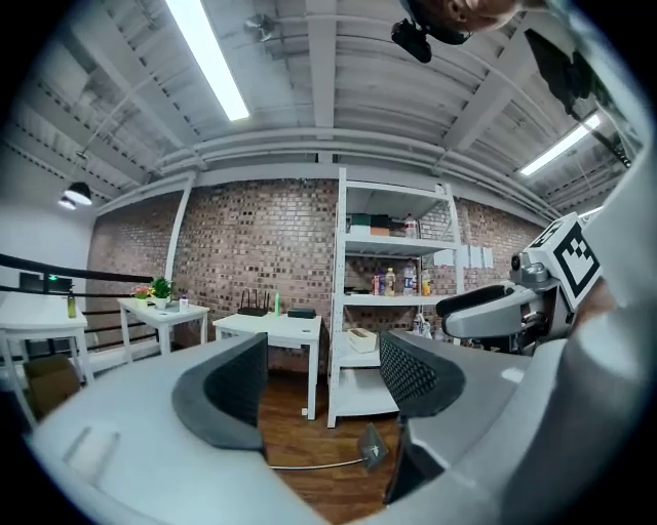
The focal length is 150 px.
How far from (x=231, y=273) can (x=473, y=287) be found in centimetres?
301.5

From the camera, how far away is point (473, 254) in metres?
1.640

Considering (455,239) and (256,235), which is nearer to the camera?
(455,239)

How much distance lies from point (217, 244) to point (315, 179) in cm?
146.4

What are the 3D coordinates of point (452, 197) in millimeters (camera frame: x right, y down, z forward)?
(1056, -537, 1085)

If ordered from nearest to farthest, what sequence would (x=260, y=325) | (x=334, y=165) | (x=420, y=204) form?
1. (x=260, y=325)
2. (x=420, y=204)
3. (x=334, y=165)

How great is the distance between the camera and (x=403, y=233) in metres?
1.676

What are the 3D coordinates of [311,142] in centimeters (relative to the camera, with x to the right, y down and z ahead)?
(-19.8, -128.0, 144.8)

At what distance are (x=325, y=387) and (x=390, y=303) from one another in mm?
1195

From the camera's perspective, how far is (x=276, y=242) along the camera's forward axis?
1672 mm

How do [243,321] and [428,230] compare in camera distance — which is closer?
[243,321]

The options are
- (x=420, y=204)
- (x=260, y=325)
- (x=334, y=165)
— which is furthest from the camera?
(x=334, y=165)

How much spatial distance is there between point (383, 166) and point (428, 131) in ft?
2.504

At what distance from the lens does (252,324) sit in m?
1.074

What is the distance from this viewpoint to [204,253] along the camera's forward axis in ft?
5.444

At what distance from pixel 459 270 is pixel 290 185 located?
1.965m

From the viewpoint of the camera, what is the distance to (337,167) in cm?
181.3

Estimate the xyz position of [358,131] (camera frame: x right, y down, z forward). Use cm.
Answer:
(29.0, -128.0, 128.3)

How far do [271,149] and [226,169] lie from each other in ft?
2.852

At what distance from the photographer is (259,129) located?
5.158 ft

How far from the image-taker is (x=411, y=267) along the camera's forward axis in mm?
1110

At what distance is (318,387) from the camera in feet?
4.373

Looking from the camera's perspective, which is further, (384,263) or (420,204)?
(384,263)
